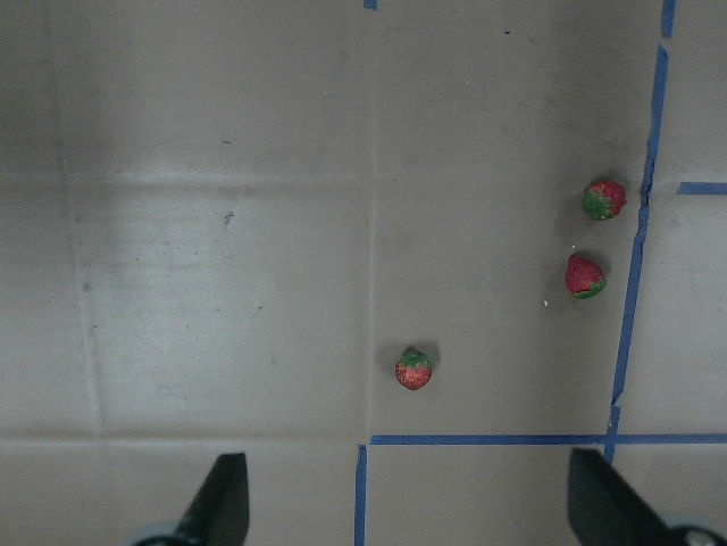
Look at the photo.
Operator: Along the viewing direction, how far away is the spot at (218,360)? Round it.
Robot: 0.47 metres.
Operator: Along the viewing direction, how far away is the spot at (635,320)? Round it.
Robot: 0.48 metres.
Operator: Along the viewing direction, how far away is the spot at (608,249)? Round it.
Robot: 0.46 metres.
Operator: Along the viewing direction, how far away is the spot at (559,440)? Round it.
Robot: 0.50 metres.
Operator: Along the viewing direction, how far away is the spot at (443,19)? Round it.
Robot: 0.41 metres.
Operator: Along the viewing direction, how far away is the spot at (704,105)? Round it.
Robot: 0.43 metres.
